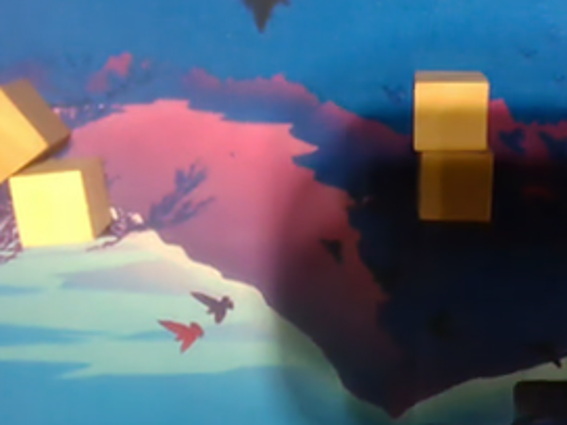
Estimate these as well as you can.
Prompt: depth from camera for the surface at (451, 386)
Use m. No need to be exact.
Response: 0.44 metres, roughly.

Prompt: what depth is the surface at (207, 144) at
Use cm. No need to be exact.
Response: 42 centimetres or so.

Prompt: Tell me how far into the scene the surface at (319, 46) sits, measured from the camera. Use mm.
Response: I'd say 403 millimetres.

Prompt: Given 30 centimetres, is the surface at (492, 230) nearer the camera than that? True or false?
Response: false

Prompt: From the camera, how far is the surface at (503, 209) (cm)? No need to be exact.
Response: It's 41 centimetres away.

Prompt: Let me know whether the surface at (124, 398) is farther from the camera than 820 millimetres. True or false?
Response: false

